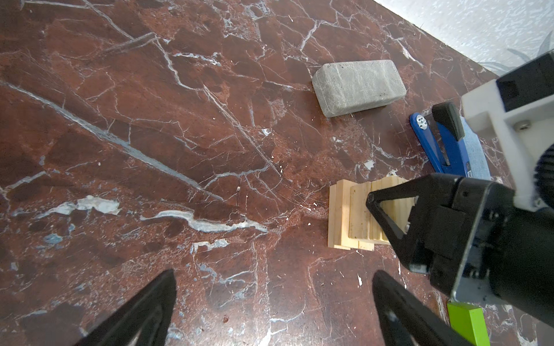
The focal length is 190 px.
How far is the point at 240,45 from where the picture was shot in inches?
10.76

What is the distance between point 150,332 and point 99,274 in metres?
0.132

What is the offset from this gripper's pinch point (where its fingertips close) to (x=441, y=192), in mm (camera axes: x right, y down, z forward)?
(109, -38, 33)

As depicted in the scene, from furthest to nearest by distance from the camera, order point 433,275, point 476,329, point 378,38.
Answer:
1. point 378,38
2. point 476,329
3. point 433,275

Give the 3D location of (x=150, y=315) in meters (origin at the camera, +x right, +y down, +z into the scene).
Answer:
(-0.050, 0.053, 0.077)

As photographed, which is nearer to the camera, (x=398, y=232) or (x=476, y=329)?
(x=398, y=232)

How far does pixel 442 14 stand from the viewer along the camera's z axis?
1.571 feet

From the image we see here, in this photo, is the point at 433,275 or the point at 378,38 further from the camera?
the point at 378,38

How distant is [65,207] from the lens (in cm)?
16.8

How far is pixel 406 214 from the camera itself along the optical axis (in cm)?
18.9

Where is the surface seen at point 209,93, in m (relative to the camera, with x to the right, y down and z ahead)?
(-0.082, -0.091, 0.240)

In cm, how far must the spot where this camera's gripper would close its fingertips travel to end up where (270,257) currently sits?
13.1

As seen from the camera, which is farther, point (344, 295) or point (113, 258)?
point (344, 295)

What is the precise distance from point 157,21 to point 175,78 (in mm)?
75

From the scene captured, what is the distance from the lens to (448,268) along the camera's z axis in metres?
0.111

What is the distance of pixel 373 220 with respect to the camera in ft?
0.661

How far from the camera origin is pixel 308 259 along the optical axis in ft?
0.771

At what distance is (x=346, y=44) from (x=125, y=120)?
0.367 metres

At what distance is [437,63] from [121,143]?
2.120 feet

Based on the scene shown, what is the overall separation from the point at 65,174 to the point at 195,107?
5.14 inches

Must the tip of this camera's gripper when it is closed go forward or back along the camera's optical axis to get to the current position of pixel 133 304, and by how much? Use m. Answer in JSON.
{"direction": "back", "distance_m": 0.023}

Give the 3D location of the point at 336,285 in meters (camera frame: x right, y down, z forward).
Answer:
(0.074, 0.131, 0.239)

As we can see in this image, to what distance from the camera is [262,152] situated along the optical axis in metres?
0.247

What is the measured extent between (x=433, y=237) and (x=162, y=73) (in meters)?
0.293

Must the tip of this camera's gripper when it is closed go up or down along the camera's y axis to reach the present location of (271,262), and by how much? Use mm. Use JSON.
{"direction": "down", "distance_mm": 44}

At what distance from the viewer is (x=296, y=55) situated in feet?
1.008

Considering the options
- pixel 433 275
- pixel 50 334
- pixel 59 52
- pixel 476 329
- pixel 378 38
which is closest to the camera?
pixel 433 275
